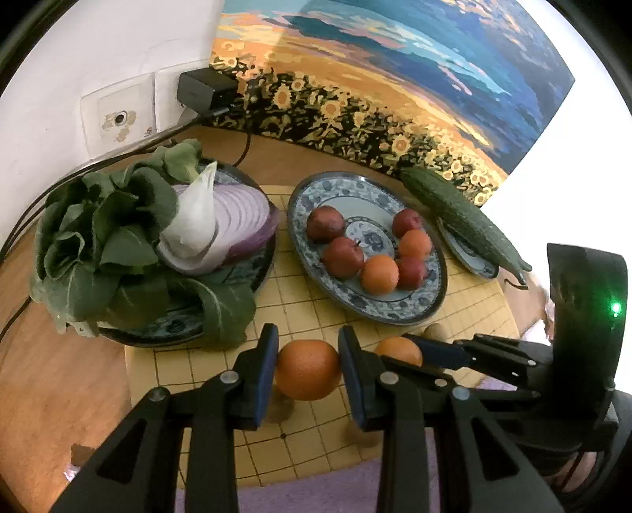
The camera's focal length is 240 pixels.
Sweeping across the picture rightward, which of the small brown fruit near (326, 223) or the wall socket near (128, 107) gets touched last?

the small brown fruit

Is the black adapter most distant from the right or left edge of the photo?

right

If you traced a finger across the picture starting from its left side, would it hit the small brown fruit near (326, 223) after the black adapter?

yes

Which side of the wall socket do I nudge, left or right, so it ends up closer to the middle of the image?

left

